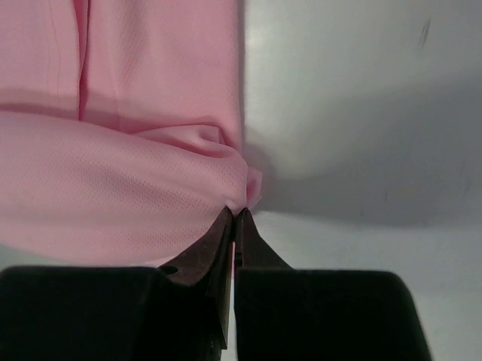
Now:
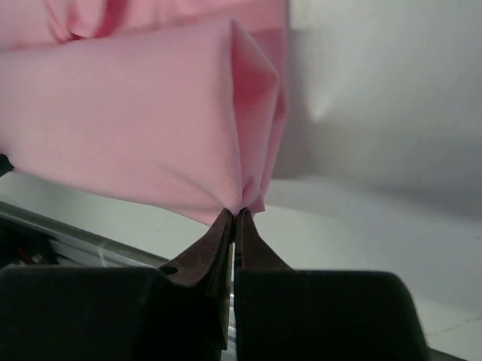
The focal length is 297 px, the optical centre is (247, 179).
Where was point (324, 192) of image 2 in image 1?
out of view
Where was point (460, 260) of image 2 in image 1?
out of view
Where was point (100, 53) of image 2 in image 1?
out of view
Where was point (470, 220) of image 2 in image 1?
out of view
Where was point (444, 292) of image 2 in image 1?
out of view
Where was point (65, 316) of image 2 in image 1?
on the gripper
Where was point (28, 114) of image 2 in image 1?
out of view
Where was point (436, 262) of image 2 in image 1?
out of view
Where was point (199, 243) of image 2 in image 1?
on the gripper
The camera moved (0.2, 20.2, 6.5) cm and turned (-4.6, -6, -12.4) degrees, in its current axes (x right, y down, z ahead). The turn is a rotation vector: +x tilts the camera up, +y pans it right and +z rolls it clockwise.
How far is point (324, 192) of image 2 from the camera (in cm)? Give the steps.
Same point in image 1: out of view, so can't triangulate
Depth by eye: about 18.4 cm
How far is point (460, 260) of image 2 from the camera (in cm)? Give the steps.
Same point in image 1: out of view, so can't triangulate
Depth by eye: about 16.4 cm
